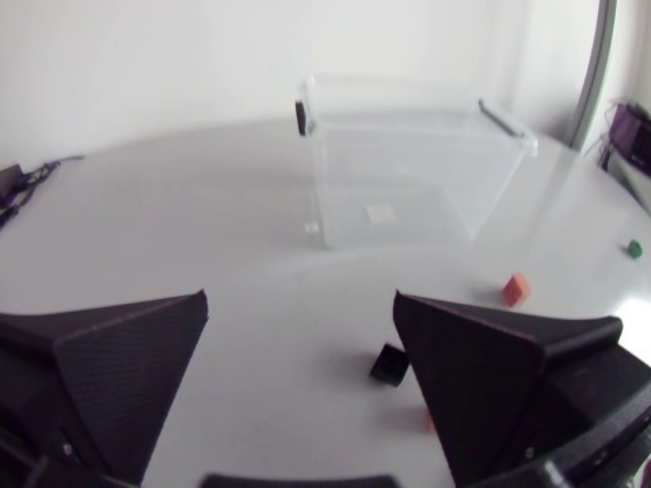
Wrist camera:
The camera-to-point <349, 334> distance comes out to 319 mm.
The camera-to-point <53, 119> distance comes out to 466 mm.
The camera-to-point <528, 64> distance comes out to 757 mm.
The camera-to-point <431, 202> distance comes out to 363 mm.
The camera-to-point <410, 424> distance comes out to 250 mm.
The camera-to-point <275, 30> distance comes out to 533 mm.
